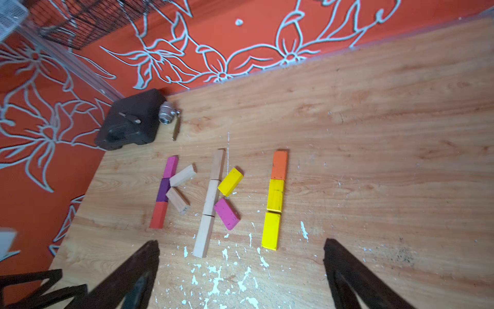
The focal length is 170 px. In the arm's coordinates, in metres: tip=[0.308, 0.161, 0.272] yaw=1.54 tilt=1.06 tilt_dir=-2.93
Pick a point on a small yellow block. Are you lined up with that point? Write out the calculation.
Small yellow block: at (234, 177)
Where the gripper would land if it went straight down: (301, 260)
Error right in the picture ~ -0.124 m
Error up in the picture ~ 0.154 m
Picture right, in the arm's axes = (cos(yaw), sin(yaw)) = (cos(1.54), sin(1.54)) = (0.031, 1.000)
Picture up, in the arm's axes = (-sin(yaw), cos(yaw)) = (-1.000, 0.031)
Move = error right * picture right + error up * picture up = -0.124 * (0.031, 1.000) + 0.154 * (-1.000, 0.031) = (-0.158, -0.119) m
Target = tip + move = (0.308, 0.161) + (-0.158, -0.119) = (0.150, 0.042) m
Distance to move = sqrt((-0.158)**2 + (-0.119)**2) = 0.198 m
Lined up (within 0.02 m)? 0.198 >= 0.02, so no
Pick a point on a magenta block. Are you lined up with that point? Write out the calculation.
Magenta block: at (223, 209)
Where the gripper would land if it went straight down: (301, 260)
Error right in the picture ~ -0.146 m
Error up in the picture ~ 0.088 m
Picture right, in the arm's axes = (cos(yaw), sin(yaw)) = (cos(1.54), sin(1.54)) = (0.031, 1.000)
Picture up, in the arm's axes = (-sin(yaw), cos(yaw)) = (-1.000, 0.031)
Move = error right * picture right + error up * picture up = -0.146 * (0.031, 1.000) + 0.088 * (-1.000, 0.031) = (-0.093, -0.143) m
Target = tip + move = (0.308, 0.161) + (-0.093, -0.143) = (0.215, 0.018) m
Distance to move = sqrt((-0.093)**2 + (-0.143)**2) = 0.171 m
Lined up (within 0.02 m)? 0.171 >= 0.02, so no
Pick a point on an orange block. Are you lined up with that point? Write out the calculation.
Orange block: at (280, 159)
Where the gripper would land if it went straight down: (301, 260)
Error right in the picture ~ -0.013 m
Error up in the picture ~ 0.178 m
Picture right, in the arm's axes = (cos(yaw), sin(yaw)) = (cos(1.54), sin(1.54)) = (0.031, 1.000)
Picture up, in the arm's axes = (-sin(yaw), cos(yaw)) = (-1.000, 0.031)
Move = error right * picture right + error up * picture up = -0.013 * (0.031, 1.000) + 0.178 * (-1.000, 0.031) = (-0.178, -0.007) m
Target = tip + move = (0.308, 0.161) + (-0.178, -0.007) = (0.130, 0.154) m
Distance to move = sqrt((-0.178)**2 + (-0.007)**2) = 0.178 m
Lined up (within 0.02 m)? 0.178 >= 0.02, so no
